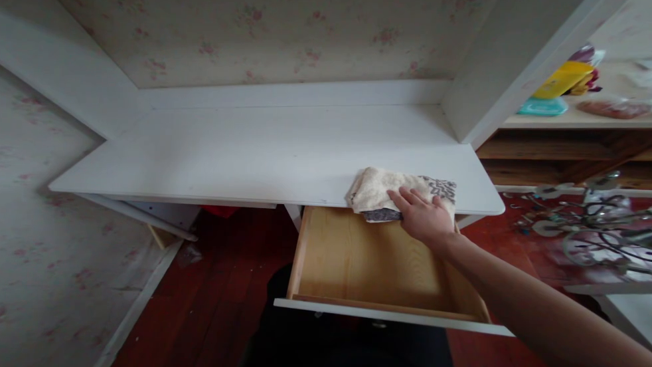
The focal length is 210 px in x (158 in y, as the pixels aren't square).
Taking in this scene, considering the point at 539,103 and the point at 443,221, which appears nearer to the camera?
the point at 443,221

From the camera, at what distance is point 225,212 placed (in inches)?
50.04

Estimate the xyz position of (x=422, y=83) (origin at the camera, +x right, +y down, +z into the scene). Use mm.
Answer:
(325, -444, 784)

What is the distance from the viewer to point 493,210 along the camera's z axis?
479mm

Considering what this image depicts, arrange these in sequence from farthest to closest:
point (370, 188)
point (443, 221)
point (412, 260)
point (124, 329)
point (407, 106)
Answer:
1. point (124, 329)
2. point (407, 106)
3. point (412, 260)
4. point (370, 188)
5. point (443, 221)

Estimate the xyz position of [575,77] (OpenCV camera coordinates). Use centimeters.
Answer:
(94.9, -52.7, 93.1)

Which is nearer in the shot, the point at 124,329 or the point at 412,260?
the point at 412,260

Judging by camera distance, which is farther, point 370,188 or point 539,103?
point 539,103

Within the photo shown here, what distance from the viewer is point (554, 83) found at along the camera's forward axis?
909 mm

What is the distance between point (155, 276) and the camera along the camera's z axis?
1.057 m

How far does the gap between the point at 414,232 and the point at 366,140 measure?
443 mm

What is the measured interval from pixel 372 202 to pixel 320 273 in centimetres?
29.4

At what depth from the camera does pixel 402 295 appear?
480 millimetres

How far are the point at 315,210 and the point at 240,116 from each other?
0.548m

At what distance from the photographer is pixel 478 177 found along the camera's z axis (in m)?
0.546

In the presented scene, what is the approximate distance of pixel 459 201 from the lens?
51.3 centimetres

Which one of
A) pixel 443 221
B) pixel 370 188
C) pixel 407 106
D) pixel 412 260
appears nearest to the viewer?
pixel 443 221

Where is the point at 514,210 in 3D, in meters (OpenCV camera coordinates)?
(1.177, 0.236, 1.383)

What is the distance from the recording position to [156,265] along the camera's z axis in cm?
106.4

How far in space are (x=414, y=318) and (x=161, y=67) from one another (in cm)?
120.2

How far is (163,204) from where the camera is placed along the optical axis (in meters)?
0.958

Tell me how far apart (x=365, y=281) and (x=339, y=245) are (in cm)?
13.4

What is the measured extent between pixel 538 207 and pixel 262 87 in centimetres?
181.0
